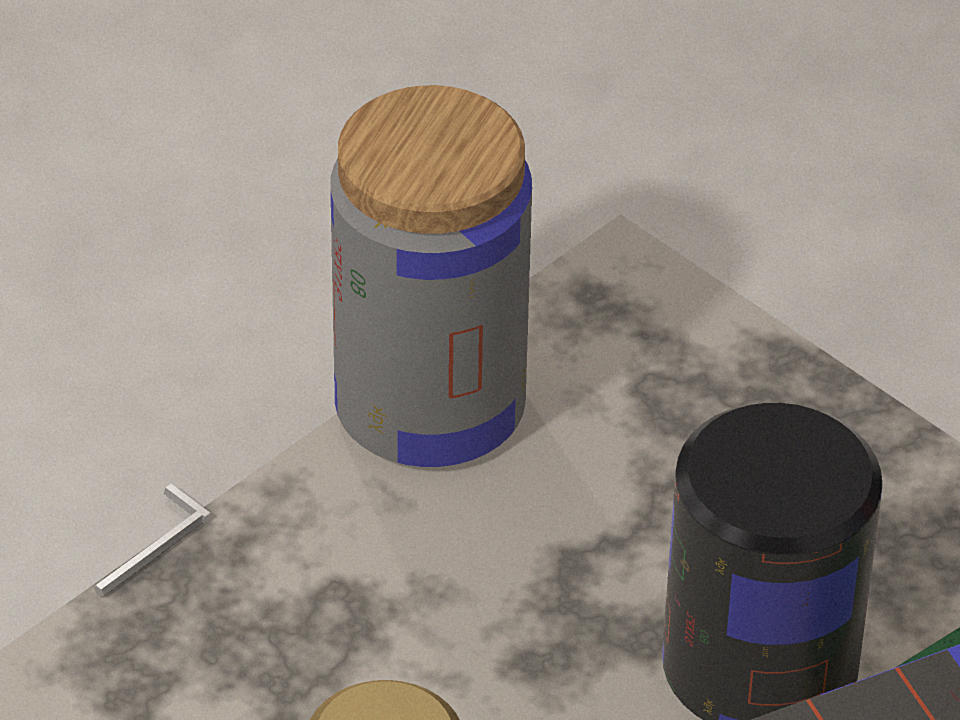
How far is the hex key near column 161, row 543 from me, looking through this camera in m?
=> about 1.48 metres
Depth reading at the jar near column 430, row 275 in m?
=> about 1.44 metres
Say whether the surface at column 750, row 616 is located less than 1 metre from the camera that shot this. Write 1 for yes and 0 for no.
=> 0
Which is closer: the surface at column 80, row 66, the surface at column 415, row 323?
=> the surface at column 415, row 323
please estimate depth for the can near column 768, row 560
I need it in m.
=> about 1.35 metres
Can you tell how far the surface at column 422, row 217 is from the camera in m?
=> about 1.42 metres
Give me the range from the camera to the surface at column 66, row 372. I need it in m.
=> about 1.56 metres
